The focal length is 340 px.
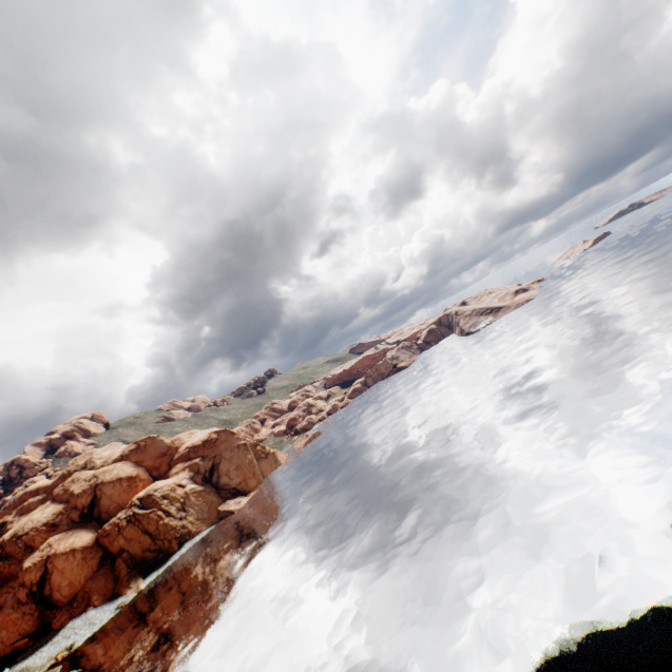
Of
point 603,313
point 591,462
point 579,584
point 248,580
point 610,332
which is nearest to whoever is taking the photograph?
point 579,584

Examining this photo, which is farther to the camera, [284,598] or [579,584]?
[284,598]

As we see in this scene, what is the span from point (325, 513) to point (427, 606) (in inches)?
1141

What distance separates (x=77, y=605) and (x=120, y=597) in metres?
9.21

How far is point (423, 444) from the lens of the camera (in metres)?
57.3

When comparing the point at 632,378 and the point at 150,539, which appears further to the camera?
the point at 150,539

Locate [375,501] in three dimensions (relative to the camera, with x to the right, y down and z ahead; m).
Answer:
(5.59, 23.82, 48.21)

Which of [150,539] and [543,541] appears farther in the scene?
[150,539]

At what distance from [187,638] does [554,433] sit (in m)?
51.8

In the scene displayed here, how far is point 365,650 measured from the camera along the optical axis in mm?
26506

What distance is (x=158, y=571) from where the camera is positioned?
238ft

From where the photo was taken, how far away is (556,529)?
27.1 m

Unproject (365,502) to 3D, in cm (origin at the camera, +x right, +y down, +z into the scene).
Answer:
(435, 2464, 4955)

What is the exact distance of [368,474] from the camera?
193 feet

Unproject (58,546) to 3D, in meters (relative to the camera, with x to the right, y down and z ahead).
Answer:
(-62.35, 47.61, 75.79)

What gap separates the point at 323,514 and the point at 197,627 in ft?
68.9

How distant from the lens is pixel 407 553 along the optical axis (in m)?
34.3

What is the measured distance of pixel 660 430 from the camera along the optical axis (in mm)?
30635

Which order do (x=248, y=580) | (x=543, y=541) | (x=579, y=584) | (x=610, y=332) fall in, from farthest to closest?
(x=610, y=332), (x=248, y=580), (x=543, y=541), (x=579, y=584)

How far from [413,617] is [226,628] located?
26.0 meters

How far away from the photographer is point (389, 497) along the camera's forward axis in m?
47.0

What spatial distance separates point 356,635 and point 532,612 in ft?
48.0

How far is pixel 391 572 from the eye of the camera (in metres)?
33.0
